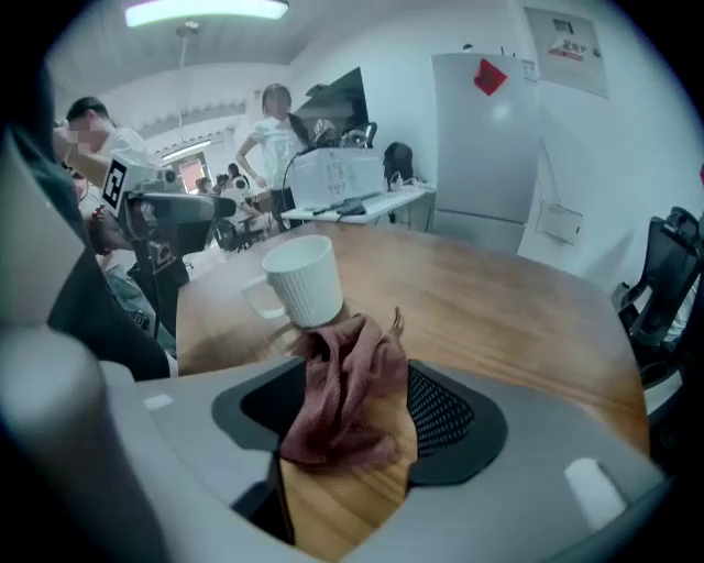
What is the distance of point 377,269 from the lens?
316 millimetres

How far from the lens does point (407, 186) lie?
103.6cm

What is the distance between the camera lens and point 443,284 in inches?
10.12

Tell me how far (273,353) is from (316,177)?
70.8 centimetres

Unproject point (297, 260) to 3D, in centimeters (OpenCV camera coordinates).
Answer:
(-8.6, -2.8, 24.3)

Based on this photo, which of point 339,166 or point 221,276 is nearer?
point 221,276

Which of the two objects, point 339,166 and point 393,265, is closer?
point 393,265

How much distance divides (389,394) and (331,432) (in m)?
0.07

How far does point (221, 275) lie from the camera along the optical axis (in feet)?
1.33

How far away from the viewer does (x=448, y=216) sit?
84.9cm

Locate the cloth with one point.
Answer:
[347,396]

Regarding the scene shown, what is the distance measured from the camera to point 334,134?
656mm

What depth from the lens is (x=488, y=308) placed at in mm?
201

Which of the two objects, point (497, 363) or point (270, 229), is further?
point (270, 229)

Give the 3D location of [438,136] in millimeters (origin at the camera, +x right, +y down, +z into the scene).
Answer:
(431, -727, 641)

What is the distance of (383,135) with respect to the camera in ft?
4.07

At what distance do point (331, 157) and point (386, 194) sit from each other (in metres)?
0.45

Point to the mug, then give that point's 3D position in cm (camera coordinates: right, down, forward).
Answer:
(306, 282), at (-5.6, 0.4, 18.9)

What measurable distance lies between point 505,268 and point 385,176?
942 millimetres
